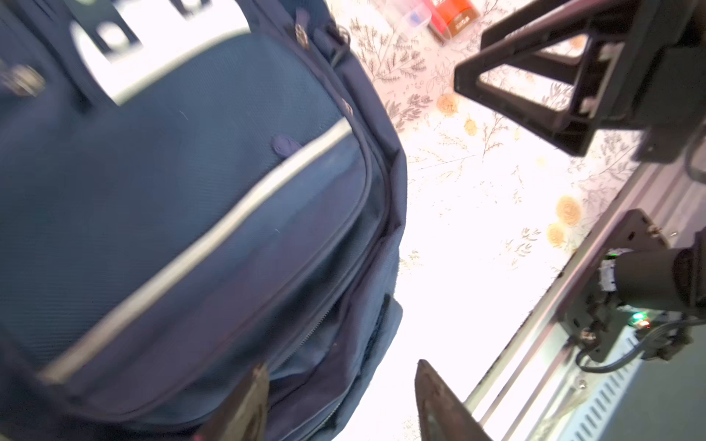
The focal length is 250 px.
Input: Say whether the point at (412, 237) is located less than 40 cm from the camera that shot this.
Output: Yes.
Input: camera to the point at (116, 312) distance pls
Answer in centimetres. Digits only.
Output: 14.5
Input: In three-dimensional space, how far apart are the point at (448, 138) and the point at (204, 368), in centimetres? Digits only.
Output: 31.5
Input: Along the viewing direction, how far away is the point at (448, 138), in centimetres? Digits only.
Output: 29.8
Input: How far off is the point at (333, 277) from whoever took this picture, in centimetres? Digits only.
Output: 16.7
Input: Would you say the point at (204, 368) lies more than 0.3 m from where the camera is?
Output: No.
